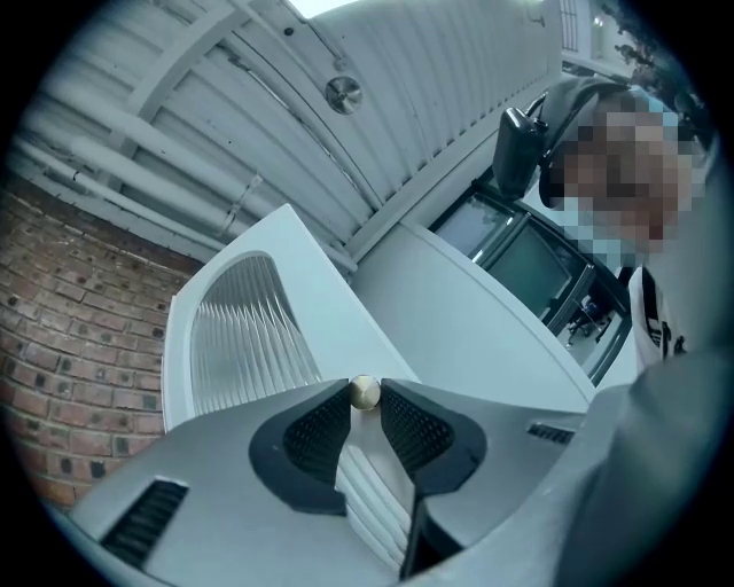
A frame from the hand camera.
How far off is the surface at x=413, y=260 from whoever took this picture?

About 56.4 in

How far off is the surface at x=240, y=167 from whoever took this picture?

About 30.9 in

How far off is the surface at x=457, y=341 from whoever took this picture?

About 43.4 in

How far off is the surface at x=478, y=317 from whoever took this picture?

About 42.4 in

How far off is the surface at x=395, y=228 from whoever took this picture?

About 63.5 in

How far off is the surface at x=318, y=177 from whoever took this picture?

About 44.3 in

